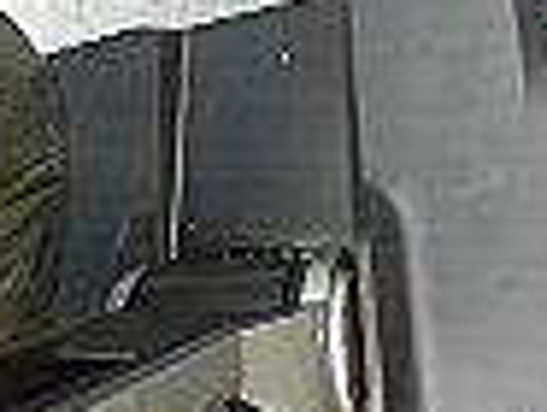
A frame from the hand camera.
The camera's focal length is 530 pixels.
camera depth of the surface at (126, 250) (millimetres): 506
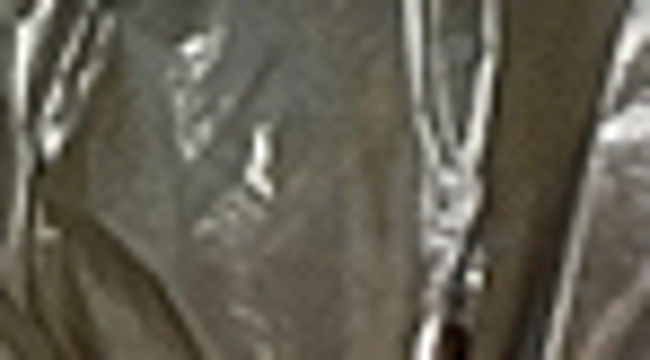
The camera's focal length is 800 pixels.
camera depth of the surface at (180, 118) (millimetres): 122
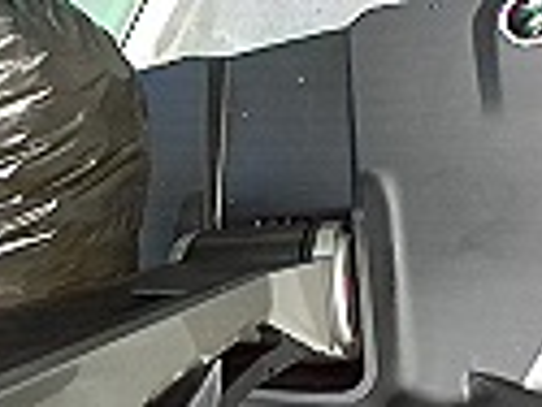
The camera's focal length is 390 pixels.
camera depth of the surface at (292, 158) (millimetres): 485
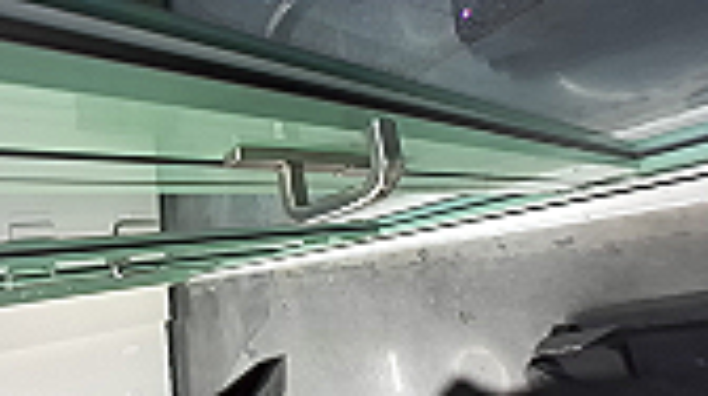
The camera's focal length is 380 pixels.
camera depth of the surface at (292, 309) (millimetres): 2543
